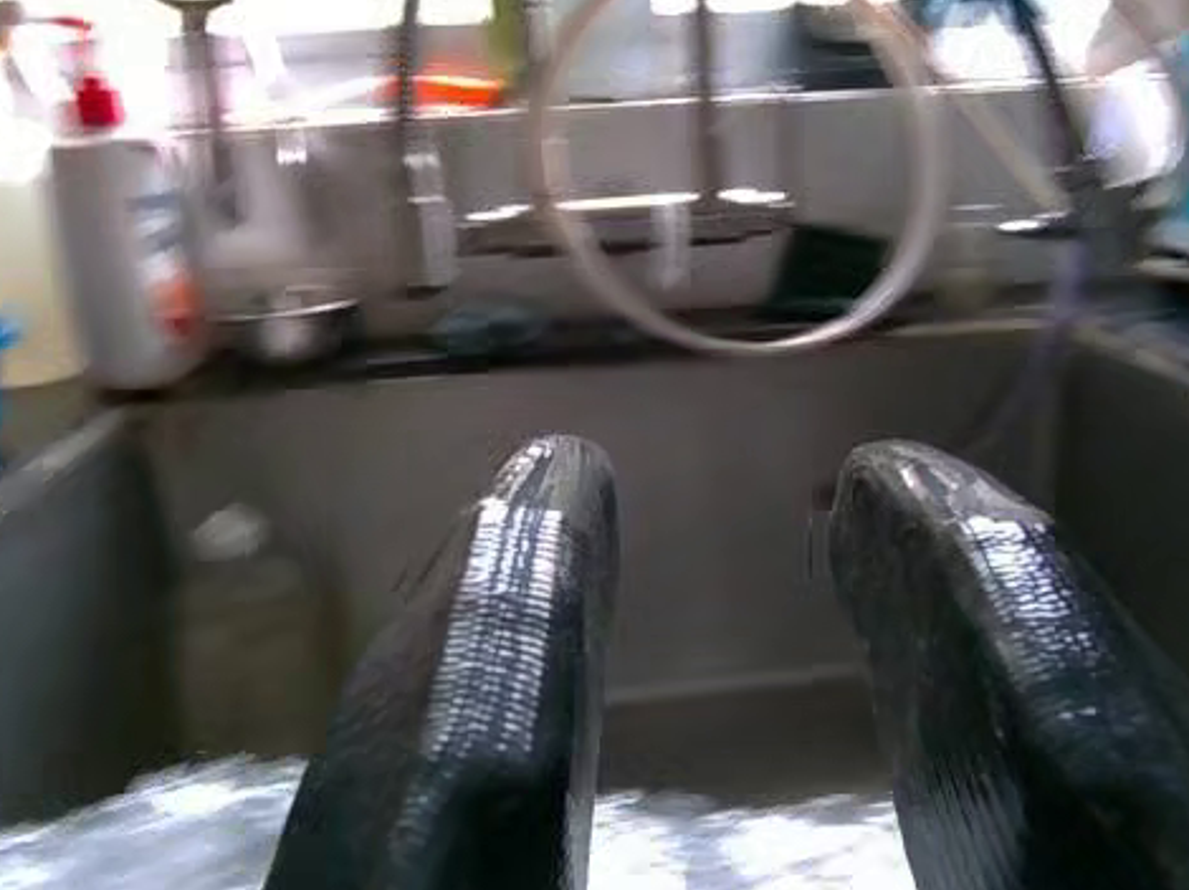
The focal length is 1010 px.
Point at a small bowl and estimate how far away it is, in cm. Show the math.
Pixel: (299, 324)
Edges: (218, 326), (352, 326)
Size in pixels = 352 − 218 = 134 px
Physical size ≈ 7.6 cm
Depth = focal length × physical size ÷ size in pixels = 1010 × 7.6 ÷ 134 = 57.3 cm
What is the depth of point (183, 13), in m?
0.562
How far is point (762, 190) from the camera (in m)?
0.597
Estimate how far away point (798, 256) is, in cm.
63.0
